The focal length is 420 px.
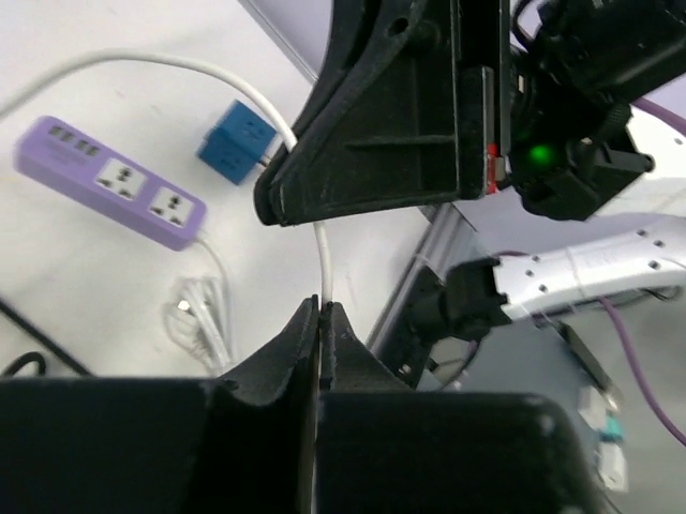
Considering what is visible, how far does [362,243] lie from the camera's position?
1.968 feet

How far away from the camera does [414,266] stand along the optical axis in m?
0.647

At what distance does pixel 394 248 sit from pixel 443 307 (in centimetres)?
14.3

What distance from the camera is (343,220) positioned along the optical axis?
1.944 ft

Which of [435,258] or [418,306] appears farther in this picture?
[435,258]

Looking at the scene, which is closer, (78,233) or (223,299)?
(78,233)

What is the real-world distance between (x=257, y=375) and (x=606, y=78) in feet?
0.713

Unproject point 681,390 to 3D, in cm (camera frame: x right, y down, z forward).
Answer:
(76.8, 29.6, 93.9)

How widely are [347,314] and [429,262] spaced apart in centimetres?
20.5

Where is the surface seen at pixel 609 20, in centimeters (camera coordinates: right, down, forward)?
(12.0, -10.7, 18.6)

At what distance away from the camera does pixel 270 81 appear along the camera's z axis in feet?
1.998

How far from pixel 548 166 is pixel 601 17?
0.266 feet

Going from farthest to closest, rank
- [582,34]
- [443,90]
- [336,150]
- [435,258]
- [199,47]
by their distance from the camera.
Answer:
[435,258] > [199,47] > [582,34] > [443,90] > [336,150]

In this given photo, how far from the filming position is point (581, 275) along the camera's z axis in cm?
42.9

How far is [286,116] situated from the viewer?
602 mm

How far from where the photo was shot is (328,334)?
10.8 centimetres

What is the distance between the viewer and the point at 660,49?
0.188 metres

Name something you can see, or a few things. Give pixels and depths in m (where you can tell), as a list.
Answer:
- purple power strip (113, 185): 0.374 m
- blue plug (238, 139): 0.450 m
- white cable (325, 258)
